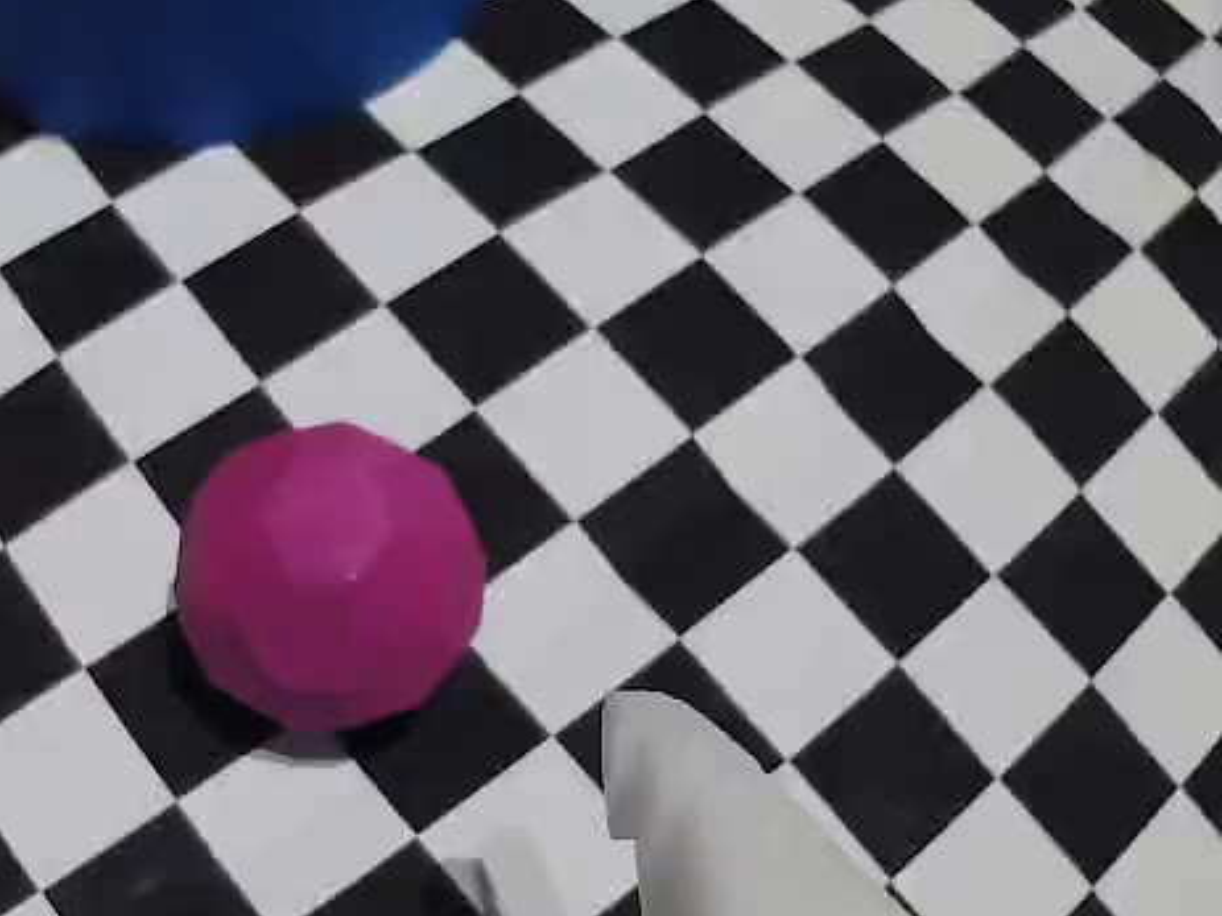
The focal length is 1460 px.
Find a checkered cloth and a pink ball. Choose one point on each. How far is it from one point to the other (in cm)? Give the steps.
Checkered cloth: at (801, 341), depth ≈ 19.5 cm
Pink ball: at (331, 574), depth ≈ 14.4 cm
Gap in the image plane ≈ 6.5 cm
Depth gap = 19.5 - 14.4 = 5.1 cm
Total distance = √(gap in the image plane² + depth gap²) = √(6.5² + 5.1²) = 8.3 cm
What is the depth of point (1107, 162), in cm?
21.4
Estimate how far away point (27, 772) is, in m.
0.163
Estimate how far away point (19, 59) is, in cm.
19.5
